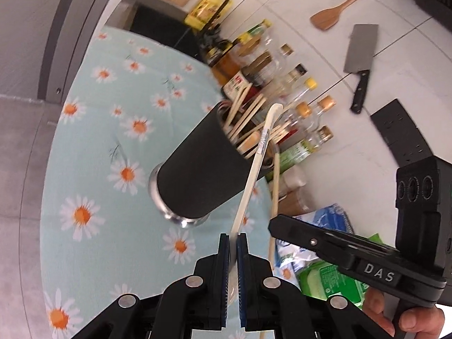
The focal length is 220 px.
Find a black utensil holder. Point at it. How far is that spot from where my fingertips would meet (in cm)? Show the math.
Where the fingertips would meet: at (234, 242), depth ≈ 13.1 cm
Black utensil holder: at (198, 175), depth ≈ 25.8 cm
Ahead = object depth − fingertip depth = 25.8 − 13.1 = 12.7 cm
Right of the fingertips ≈ -4.3 cm
Down from the fingertips ≈ -4.7 cm
Straight-line distance = √(ahead² + right² + down²) = √(12.7² + (-4.3)² + (-4.7)²) = 14.2 cm
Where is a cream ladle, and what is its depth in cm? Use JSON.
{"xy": [256, 162], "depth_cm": 15.3}
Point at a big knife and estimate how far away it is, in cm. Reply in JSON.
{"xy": [358, 58], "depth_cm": 42.4}
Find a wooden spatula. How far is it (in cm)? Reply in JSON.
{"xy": [332, 13], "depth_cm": 47.5}
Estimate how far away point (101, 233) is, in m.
0.23
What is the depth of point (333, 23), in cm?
47.7
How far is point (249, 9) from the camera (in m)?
0.78
